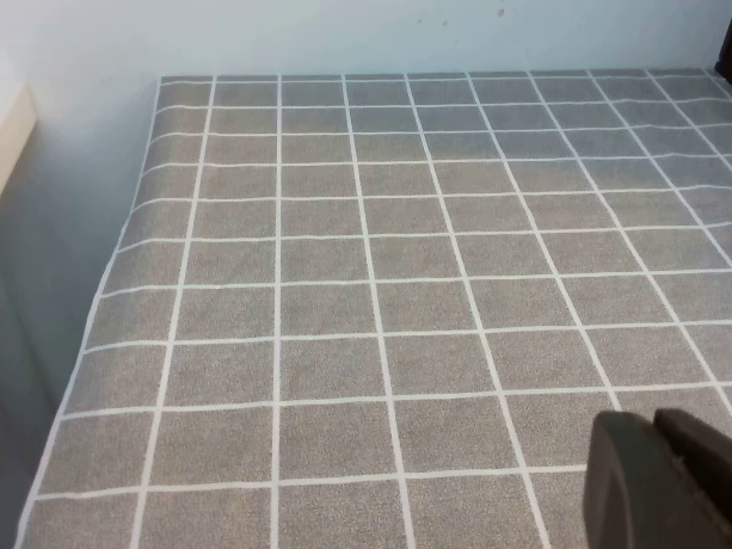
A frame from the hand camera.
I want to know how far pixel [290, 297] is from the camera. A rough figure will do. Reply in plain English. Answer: 15 inches from the camera.
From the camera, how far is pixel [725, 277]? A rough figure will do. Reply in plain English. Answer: The depth is 16 inches.
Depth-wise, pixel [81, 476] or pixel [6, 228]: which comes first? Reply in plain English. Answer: It's pixel [81, 476].
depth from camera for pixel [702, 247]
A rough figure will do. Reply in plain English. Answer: Estimated at 17 inches.
